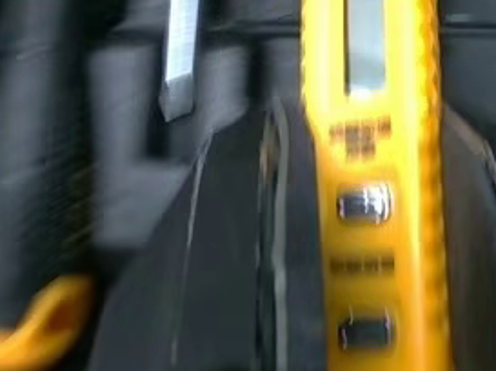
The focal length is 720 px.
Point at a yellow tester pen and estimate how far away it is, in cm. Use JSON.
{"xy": [373, 24], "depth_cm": 9.6}
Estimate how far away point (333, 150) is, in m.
0.092
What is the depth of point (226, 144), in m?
0.079
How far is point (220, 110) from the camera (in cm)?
12.6
